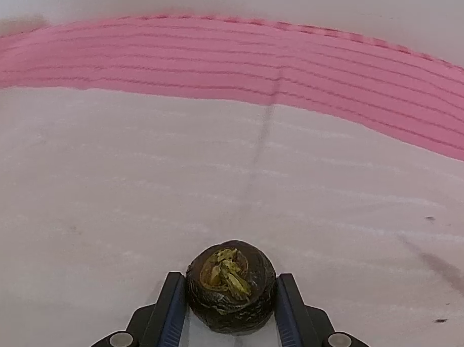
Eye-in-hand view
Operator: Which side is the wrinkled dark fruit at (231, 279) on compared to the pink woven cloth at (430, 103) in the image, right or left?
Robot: left
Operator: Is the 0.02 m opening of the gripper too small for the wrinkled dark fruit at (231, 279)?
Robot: yes
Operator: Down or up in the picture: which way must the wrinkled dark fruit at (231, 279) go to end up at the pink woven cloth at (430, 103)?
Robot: up
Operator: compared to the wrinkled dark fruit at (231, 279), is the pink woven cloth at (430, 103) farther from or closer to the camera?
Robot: farther
